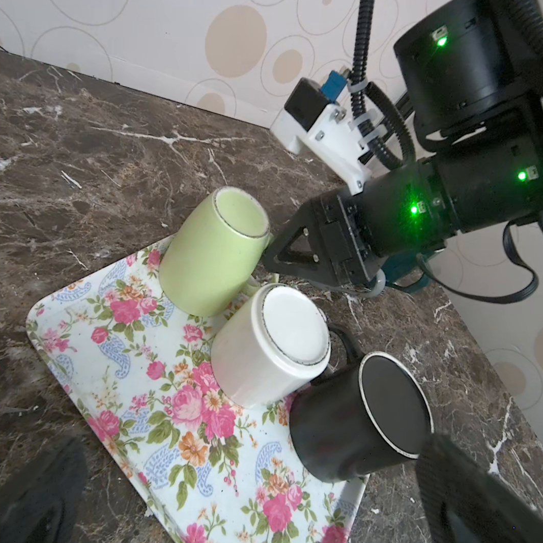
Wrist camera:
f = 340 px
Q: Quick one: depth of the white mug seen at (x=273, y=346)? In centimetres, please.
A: Estimated at 26.6 centimetres.
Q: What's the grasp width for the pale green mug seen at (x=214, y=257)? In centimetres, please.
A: 7.5 centimetres wide.
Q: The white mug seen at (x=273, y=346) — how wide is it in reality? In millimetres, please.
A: Roughly 110 millimetres.
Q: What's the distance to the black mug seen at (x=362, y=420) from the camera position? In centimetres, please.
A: 26.3 centimetres.
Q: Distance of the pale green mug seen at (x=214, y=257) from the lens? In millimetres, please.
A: About 296 millimetres.
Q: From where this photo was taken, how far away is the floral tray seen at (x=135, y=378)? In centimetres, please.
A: Somewhere near 28.0 centimetres.
